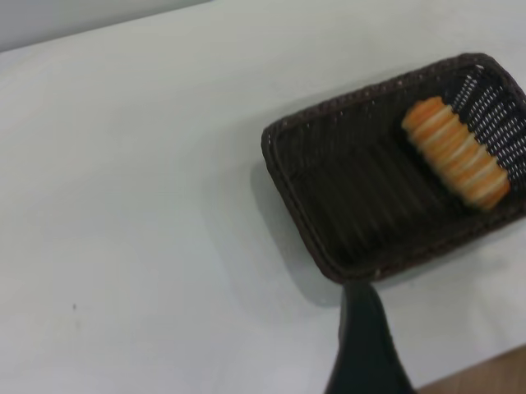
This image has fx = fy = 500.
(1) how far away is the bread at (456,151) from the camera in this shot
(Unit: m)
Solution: around 0.575 metres
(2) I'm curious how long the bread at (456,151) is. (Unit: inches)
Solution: around 5.7 inches
